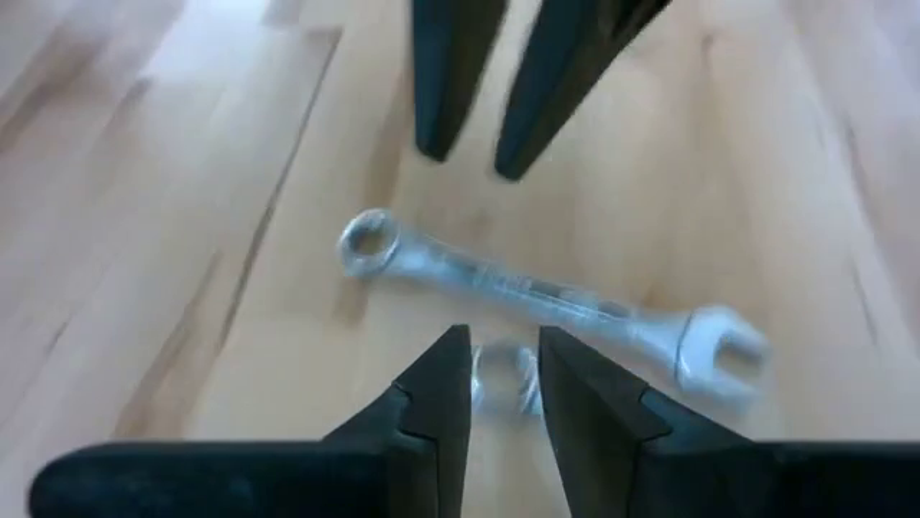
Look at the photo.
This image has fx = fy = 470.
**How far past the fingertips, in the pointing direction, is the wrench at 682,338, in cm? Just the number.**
3.3

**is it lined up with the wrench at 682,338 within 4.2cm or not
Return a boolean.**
false

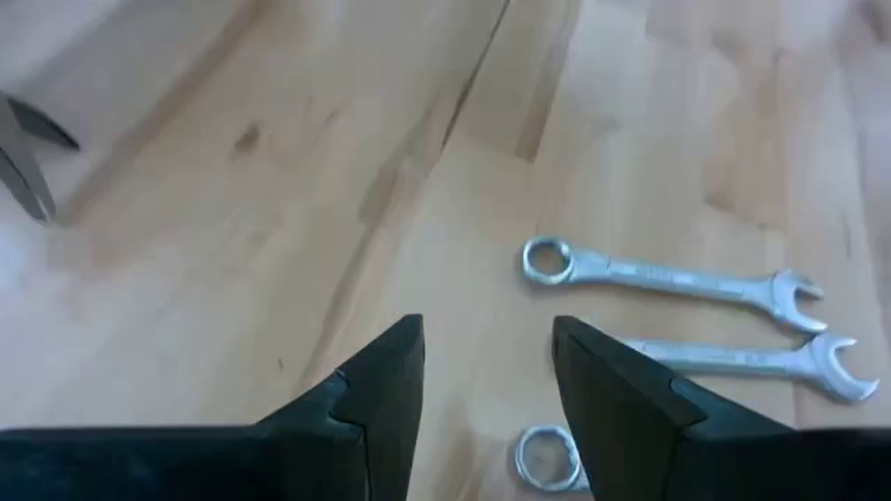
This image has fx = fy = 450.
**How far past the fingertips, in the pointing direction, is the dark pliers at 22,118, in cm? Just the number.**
9.4

